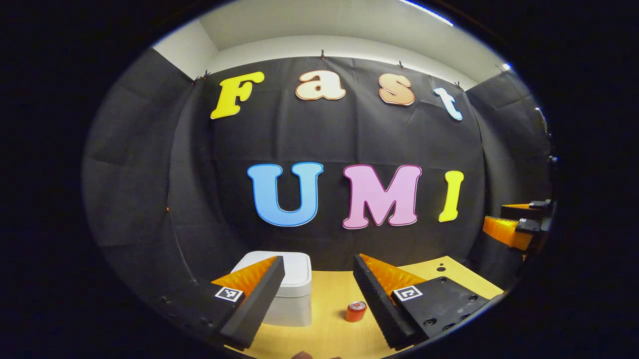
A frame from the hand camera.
- Depth-wise, the wooden table @ (332,294) or pixel (350,246): which comes first?
A) pixel (350,246) B) the wooden table @ (332,294)
- B
- Checking: how far is the white desktop bin @ (287,291) from my camera right now?
A) 17in B) 11in C) 7in
- B
- Next: pixel (295,277) or pixel (324,97), which is closer to the camera?
A) pixel (295,277) B) pixel (324,97)
- A
